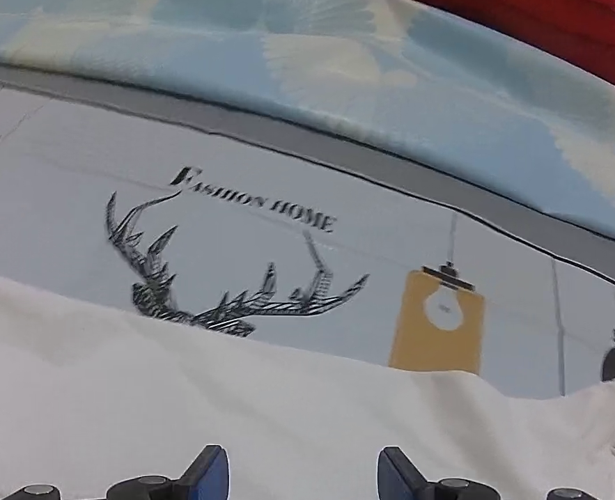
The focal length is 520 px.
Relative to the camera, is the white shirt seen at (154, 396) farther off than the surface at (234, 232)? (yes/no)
no
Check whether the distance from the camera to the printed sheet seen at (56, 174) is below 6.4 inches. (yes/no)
no
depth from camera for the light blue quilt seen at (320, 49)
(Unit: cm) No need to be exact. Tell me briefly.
The depth of the light blue quilt seen at (320, 49) is 51 centimetres.
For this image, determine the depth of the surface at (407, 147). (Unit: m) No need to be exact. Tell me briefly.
The surface at (407, 147) has a depth from the camera of 0.46 metres.
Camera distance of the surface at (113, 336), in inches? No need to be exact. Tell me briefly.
The distance between the lens and the surface at (113, 336) is 11 inches.
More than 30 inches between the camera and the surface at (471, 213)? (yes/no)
no
